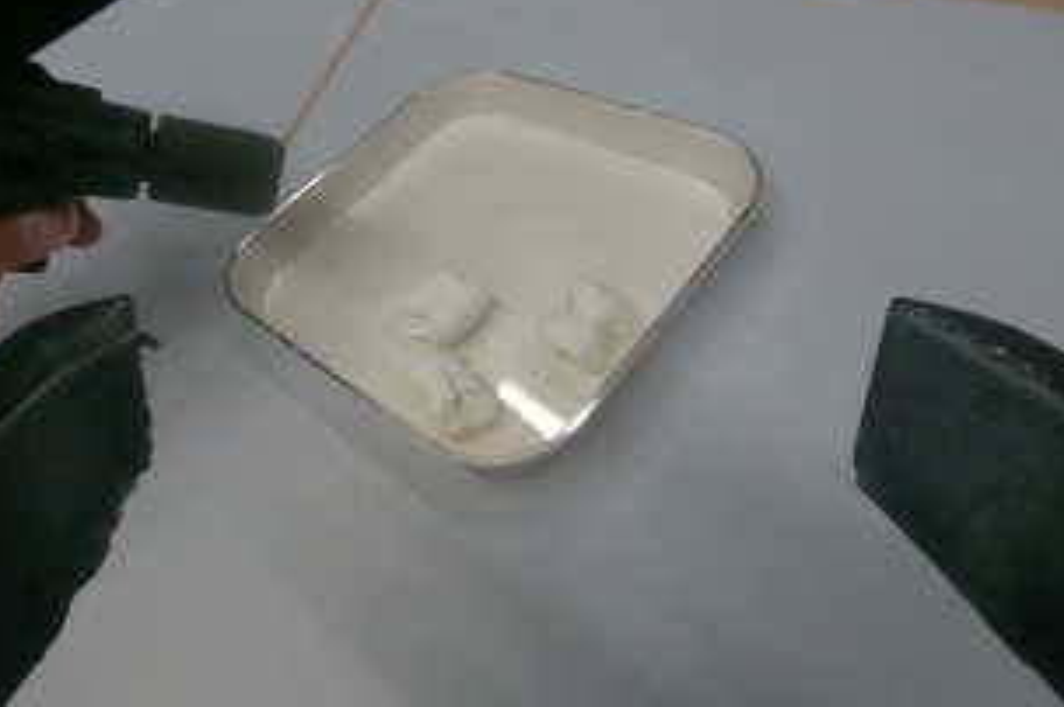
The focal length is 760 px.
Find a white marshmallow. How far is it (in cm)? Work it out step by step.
Pixel: (579, 330)
Edge pixels: (567, 354), (616, 295)
Apparent size = √((616 - 567)² + (354 - 295)²) = 77 px
True size ≈ 2.4 cm
Distance = focal length × true size / apparent size = 760 × 2.4 / 77 = 23.7 cm
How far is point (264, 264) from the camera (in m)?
0.292
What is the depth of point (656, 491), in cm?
20.3
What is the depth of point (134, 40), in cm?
48.6
